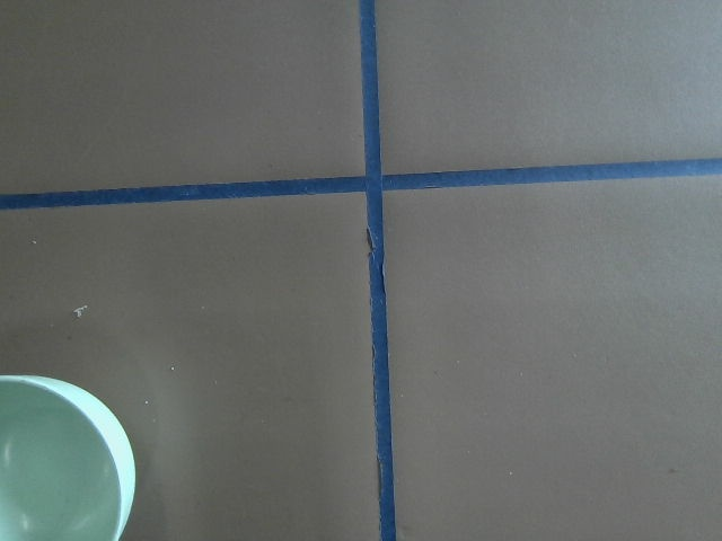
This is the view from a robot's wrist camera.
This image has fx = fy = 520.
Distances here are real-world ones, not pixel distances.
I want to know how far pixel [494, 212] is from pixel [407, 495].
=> Roughly 19.3 cm.
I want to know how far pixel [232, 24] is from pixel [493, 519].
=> Roughly 36.3 cm.
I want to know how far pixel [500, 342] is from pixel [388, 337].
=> Roughly 7.2 cm.
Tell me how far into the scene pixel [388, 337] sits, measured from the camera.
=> Maybe 33.9 cm.
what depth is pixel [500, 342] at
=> Pixel [500, 342] sits about 33.7 cm away.
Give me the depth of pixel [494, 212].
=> It's 33.4 cm away.
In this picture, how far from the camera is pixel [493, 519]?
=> The depth is 34.0 cm.
